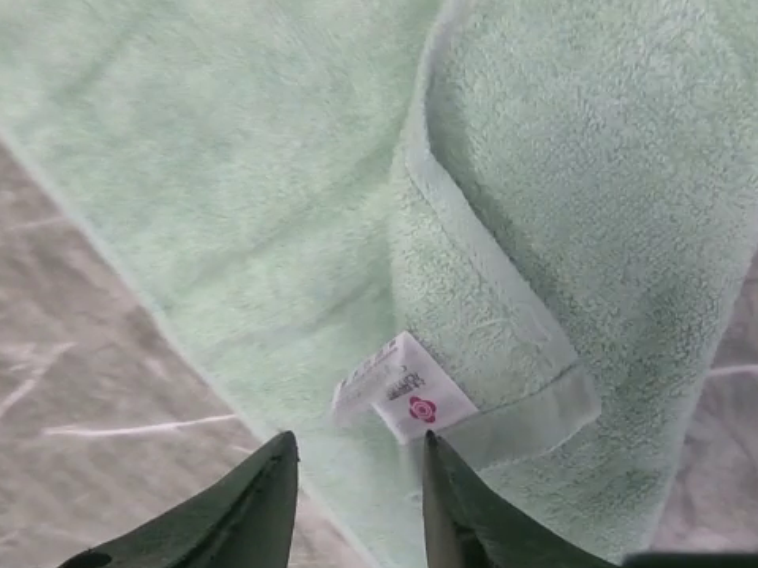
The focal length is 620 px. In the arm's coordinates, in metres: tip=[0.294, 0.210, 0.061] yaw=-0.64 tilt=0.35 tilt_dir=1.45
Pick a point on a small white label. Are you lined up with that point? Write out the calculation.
Small white label: pixel (401, 380)
Going straight down, the gripper lands at: (382, 378)
Gap right in the image ≈ 0.006 m
Gap up in the image ≈ 0.001 m
Image right, in the arm's axes = (cos(yaw), sin(yaw)) = (cos(-0.64), sin(-0.64)) = (0.802, -0.597)
Image up, in the arm's axes = (-sin(yaw), cos(yaw)) = (0.597, 0.802)
Move = gap right × image right + gap up × image up = 0.006 × (0.802, -0.597) + 0.001 × (0.597, 0.802) = (0.005, -0.003) m
Goal = tip + move = (0.294, 0.210) + (0.005, -0.003) = (0.299, 0.207) m
Length of the move = √(0.005² + (-0.003)²) = 0.006 m
Lined up (within 0.02 m)? 0.006 < 0.02, so yes
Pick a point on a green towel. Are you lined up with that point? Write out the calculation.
Green towel: pixel (530, 185)
Going straight down, the gripper lands at: (382, 378)
Gap right in the image ≈ 0.035 m
Gap up in the image ≈ 0.052 m
Image right, in the arm's axes = (cos(yaw), sin(yaw)) = (cos(-0.64), sin(-0.64)) = (0.802, -0.597)
Image up, in the arm's axes = (-sin(yaw), cos(yaw)) = (0.597, 0.802)
Move = gap right × image right + gap up × image up = 0.035 × (0.802, -0.597) + 0.052 × (0.597, 0.802) = (0.059, 0.021) m
Goal = tip + move = (0.294, 0.210) + (0.059, 0.021) = (0.353, 0.231) m
Length of the move = √(0.059² + 0.021²) = 0.063 m
Lined up (within 0.02 m)? 0.063 ≥ 0.02, so no
